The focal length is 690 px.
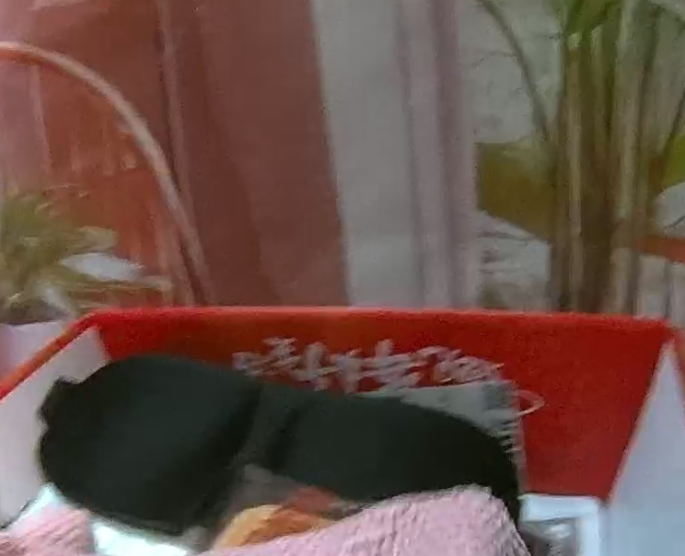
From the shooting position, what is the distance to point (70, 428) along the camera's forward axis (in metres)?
0.30

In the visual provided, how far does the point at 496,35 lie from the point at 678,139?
12.9 centimetres

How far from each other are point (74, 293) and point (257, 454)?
347mm

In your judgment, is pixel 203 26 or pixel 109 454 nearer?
pixel 109 454

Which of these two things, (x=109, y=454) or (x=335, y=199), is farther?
(x=335, y=199)

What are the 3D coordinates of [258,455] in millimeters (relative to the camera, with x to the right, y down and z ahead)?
(-35, 72, 275)

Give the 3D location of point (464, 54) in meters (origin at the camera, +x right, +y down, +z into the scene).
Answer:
(0.073, -0.142, 0.414)

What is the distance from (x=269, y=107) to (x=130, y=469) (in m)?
0.27

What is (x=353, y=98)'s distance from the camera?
17.43 inches

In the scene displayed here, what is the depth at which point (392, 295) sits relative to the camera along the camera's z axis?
19.80 inches

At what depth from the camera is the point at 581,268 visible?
45.4cm

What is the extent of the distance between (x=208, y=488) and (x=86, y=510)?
5.7 cm

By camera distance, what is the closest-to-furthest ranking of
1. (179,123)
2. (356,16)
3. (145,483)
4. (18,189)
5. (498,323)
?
1. (145,483)
2. (498,323)
3. (356,16)
4. (179,123)
5. (18,189)

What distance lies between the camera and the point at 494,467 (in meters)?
0.28

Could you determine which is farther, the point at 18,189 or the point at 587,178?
the point at 18,189

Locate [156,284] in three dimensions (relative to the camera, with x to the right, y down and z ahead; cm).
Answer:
(-14.7, 0.2, 53.3)

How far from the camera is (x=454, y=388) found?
0.32 m

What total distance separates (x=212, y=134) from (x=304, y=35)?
9.6 centimetres

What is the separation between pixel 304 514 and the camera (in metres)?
0.22

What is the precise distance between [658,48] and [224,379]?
0.31 metres

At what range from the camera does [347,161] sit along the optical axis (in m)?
0.46

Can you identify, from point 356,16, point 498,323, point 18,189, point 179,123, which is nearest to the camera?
point 498,323

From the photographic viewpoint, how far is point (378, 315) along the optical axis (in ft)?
1.04
